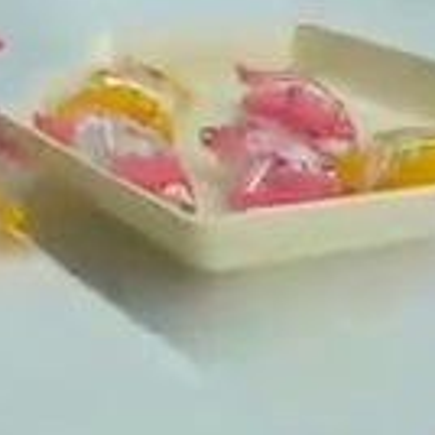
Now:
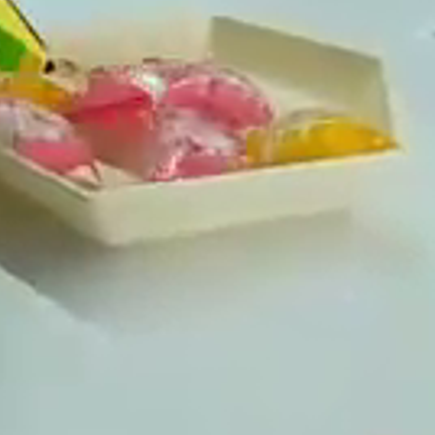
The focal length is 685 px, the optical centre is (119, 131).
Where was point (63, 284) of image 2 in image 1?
[157, 308]
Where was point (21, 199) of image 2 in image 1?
[111, 218]
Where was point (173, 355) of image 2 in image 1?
[280, 392]
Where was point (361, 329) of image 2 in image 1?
out of view
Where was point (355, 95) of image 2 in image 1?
out of view
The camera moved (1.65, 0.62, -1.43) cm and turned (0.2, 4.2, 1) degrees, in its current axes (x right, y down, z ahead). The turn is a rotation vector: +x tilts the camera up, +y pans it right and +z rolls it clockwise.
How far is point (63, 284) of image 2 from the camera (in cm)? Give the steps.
In image 1: (157, 308)
Lens distortion: too large to triangulate
Depth by eye: about 22.2 cm
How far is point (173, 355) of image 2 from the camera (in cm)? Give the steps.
In image 1: (280, 392)
Lens distortion: too large to triangulate
Depth by eye: about 18.9 cm
